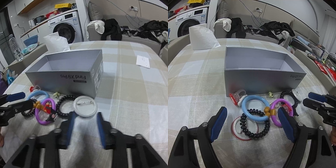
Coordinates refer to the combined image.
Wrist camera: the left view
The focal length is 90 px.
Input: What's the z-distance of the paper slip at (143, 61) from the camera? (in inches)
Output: 9.3 in
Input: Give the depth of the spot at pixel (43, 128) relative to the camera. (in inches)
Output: 5.1 in
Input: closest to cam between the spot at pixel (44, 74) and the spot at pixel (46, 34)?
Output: the spot at pixel (44, 74)
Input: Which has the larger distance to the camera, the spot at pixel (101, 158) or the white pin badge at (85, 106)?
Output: the white pin badge at (85, 106)
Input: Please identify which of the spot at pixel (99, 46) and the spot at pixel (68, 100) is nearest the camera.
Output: the spot at pixel (68, 100)
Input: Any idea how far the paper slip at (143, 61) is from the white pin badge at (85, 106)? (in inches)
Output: 9.8 in
